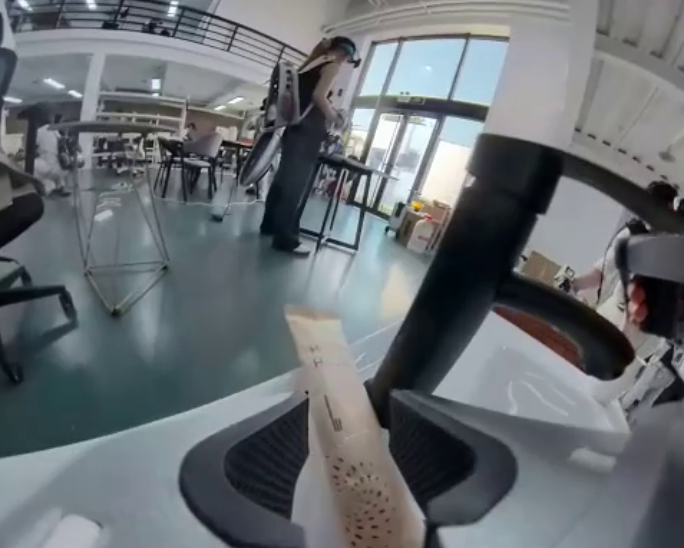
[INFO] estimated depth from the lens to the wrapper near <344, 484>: 3.2 inches.
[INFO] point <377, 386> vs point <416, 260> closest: Point <377, 386>.
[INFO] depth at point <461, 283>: 3.7 inches.
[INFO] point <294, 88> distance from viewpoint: 43.1 inches.
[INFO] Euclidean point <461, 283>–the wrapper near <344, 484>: 4.6 inches.
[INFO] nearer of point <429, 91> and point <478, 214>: Point <478, 214>.
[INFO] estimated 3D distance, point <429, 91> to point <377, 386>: 208.4 inches.
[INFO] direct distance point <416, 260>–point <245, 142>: 103.2 inches.
